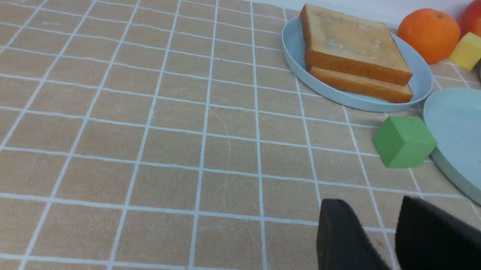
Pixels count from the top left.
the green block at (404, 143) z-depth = 29.2 centimetres.
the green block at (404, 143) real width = 4.8 centimetres.
